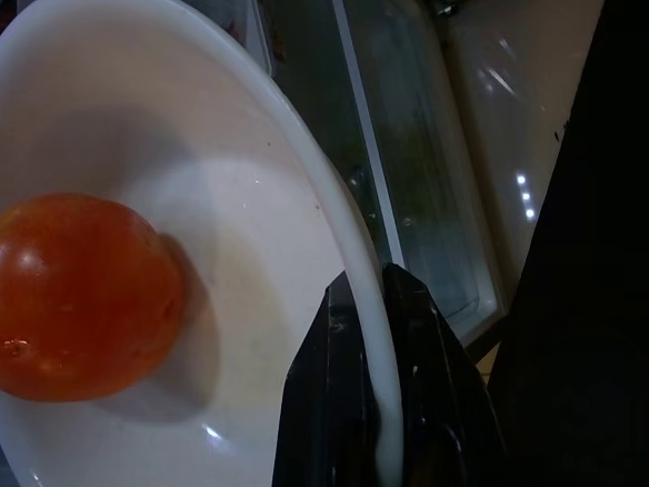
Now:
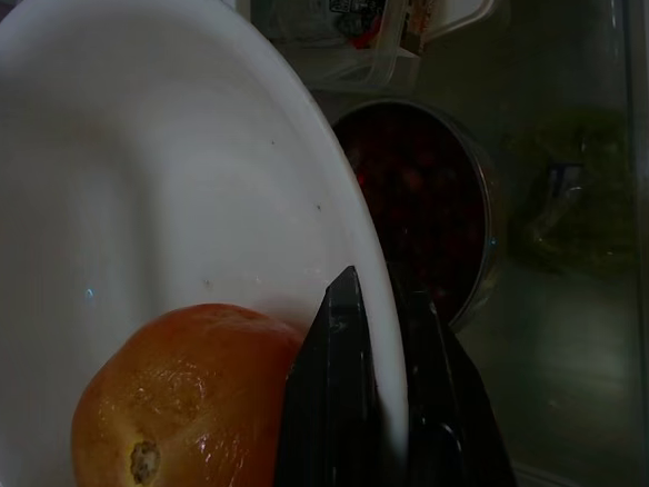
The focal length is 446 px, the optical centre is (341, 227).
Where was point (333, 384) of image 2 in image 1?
on the gripper
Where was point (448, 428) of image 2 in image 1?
on the gripper
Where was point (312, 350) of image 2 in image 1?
on the gripper
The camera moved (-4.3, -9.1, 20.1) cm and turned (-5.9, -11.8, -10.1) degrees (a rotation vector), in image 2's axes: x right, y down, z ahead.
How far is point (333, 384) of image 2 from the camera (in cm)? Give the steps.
In image 1: it moves with the camera, so can't triangulate
Depth ≈ 6.8 cm
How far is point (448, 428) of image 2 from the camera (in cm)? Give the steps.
In image 1: it moves with the camera, so can't triangulate
Depth ≈ 6.2 cm
